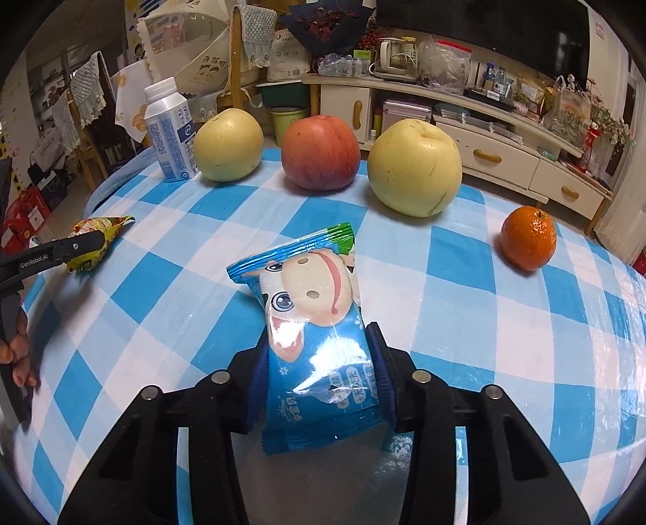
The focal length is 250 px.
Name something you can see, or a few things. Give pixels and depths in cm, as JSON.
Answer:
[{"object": "orange", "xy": [529, 236], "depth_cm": 13.8}, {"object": "cartoon cow", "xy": [311, 299], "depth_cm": 11.2}]

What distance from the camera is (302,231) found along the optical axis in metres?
0.19

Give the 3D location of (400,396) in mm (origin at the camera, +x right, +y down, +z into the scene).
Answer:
(24, 41, 70)

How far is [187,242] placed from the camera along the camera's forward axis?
0.614 feet

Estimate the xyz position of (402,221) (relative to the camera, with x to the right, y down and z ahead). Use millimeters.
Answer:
(64, -37, 195)

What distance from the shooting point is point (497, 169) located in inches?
35.53

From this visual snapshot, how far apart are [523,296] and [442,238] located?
8.2 centimetres

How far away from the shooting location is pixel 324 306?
0.362 ft

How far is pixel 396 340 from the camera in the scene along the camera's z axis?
0.13 m

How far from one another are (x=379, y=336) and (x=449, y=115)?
1.19 m

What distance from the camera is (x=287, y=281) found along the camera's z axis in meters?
0.12

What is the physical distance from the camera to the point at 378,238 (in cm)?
18.3

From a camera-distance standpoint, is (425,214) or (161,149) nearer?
(425,214)

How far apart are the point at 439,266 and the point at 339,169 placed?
0.374 feet

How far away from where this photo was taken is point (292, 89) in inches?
41.80

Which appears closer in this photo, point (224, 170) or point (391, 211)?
point (391, 211)

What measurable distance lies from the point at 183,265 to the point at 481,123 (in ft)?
4.12

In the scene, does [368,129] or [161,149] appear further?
[368,129]
